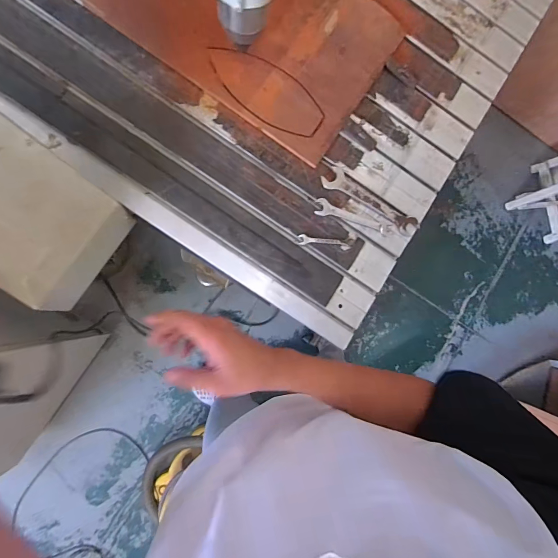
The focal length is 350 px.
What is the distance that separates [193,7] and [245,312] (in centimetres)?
102.1

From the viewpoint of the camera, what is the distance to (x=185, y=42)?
0.773m

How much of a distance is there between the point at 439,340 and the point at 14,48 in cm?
175.2

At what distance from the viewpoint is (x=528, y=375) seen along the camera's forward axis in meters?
1.637

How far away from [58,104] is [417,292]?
148.3 centimetres

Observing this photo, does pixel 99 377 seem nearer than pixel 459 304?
Yes

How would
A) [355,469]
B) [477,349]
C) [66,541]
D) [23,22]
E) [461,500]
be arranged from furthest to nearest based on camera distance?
[477,349] → [66,541] → [23,22] → [355,469] → [461,500]

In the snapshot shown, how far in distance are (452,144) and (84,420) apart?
156.3cm

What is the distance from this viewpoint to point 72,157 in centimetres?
71.5

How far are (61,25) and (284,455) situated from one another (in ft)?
3.196

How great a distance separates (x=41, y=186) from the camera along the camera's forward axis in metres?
0.603

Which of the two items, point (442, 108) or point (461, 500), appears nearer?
point (461, 500)

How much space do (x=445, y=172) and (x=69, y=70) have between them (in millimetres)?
893

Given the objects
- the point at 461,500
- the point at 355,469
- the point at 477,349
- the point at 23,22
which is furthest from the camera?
the point at 477,349

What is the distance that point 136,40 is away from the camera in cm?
77.3

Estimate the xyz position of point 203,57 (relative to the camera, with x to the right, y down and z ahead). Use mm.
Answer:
(-171, -500, 785)

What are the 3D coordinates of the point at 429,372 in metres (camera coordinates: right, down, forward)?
(0.682, 0.423, 1.572)

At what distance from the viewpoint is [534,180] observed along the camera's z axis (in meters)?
1.709

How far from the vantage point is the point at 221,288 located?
1.478 metres

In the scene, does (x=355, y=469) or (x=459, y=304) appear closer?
(x=355, y=469)

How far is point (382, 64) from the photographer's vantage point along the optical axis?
0.842 metres

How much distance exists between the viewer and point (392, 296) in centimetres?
159.1

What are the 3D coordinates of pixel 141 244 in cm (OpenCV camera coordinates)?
(-58.5, -14.7, 148.2)
